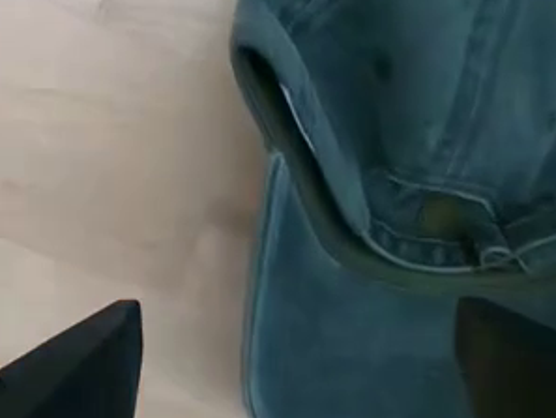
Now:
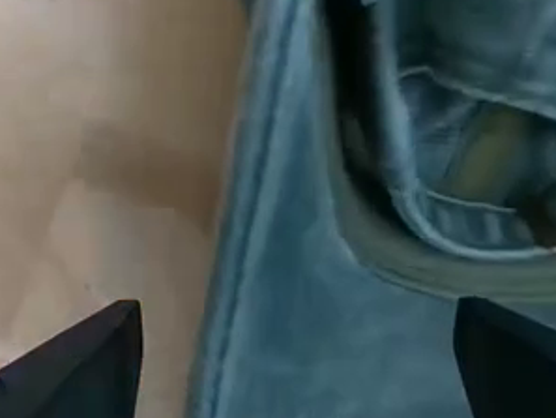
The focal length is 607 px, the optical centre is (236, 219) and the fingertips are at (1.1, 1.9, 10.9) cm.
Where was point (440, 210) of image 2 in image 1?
[402, 245]
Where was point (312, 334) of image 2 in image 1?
[315, 303]
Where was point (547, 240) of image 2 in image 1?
[473, 262]
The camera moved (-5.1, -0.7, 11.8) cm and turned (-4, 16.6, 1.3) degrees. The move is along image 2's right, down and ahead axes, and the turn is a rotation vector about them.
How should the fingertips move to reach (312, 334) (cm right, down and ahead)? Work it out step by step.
In image 1: (315, 303)
Lens distortion: small
With the camera's turn undone = (315, 303) rotated by (4, -16.6, -1.3) degrees = (139, 260)
Disparity in x = 139 − 312 = -173 px
Pixels from centre = 139 − 236 = -97 px
Depth = (focal length × move right − pixels from centre × move ahead) ÷ disparity = (607 × (-5.1) − (-97) × 11.8) ÷ (-173) = (-3095.7 − (-1144.6)) ÷ (-173) = -1951.1 ÷ (-173) = 11.3 cm
Right of the camera = (x − centre x) × depth ÷ focal length = (312 − 236) × 11.3 ÷ 607 = 1.4 cm
Down from the camera = (y − centre y) × depth ÷ focal length = (334 − 219) × 11.3 ÷ 607 = 2.1 cm
Offset = (right, down, depth) − fingertips = (1.4, 2.1, 11.3) − (1.1, 1.9, 10.9) = (0.3, 0.2, 0.4) cm
Between the fingers? yes
